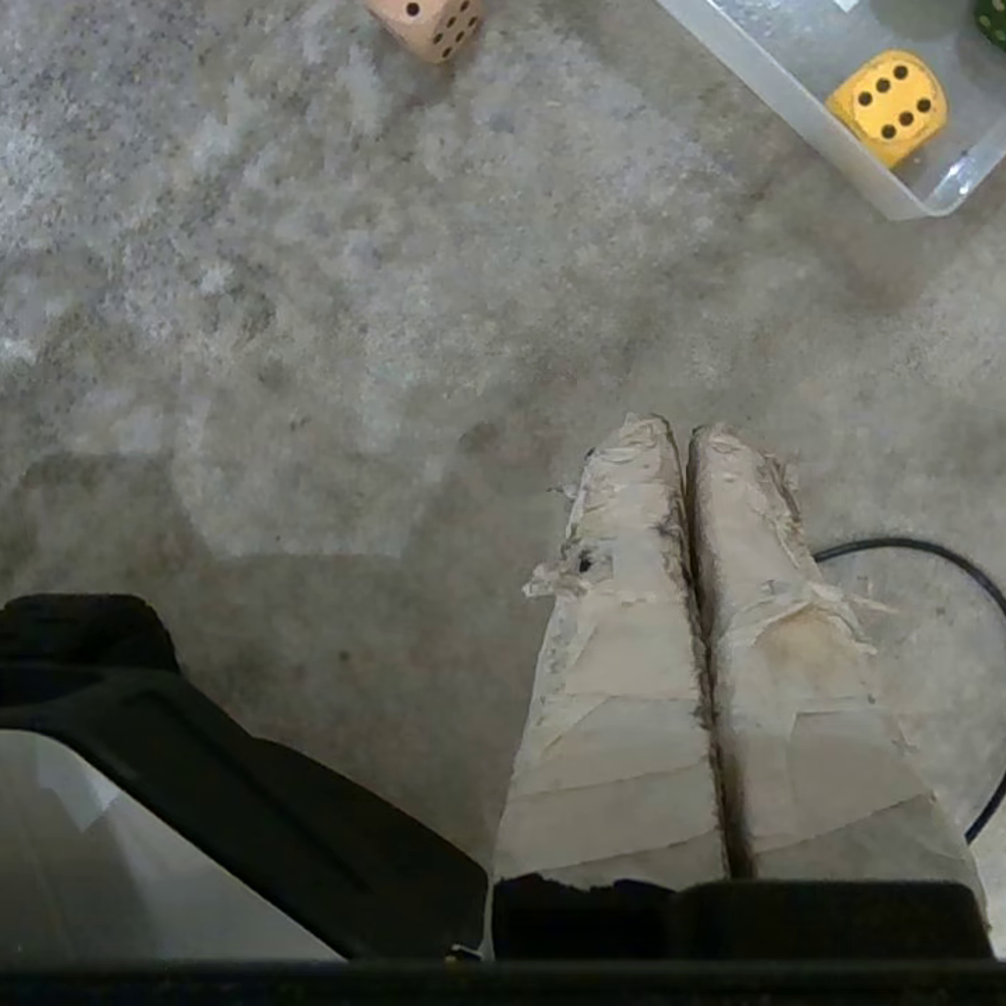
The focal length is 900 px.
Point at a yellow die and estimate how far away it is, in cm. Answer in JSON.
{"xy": [887, 102], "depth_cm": 46.9}
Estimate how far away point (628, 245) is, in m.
0.54
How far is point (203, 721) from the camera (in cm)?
38.2
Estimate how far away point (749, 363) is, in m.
0.54
